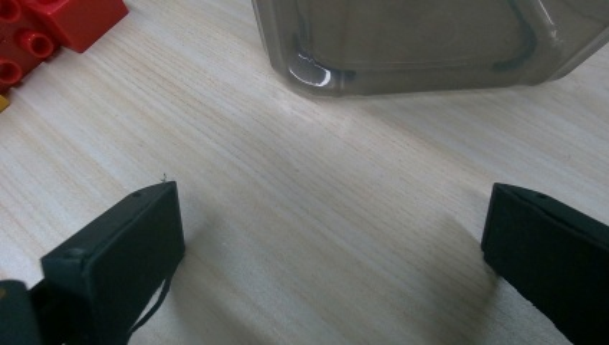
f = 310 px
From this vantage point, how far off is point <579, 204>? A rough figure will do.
0.10m, roughly.
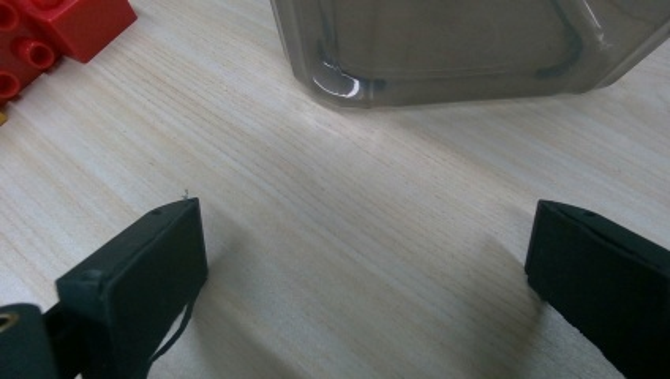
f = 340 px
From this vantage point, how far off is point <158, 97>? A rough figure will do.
0.13m, roughly.
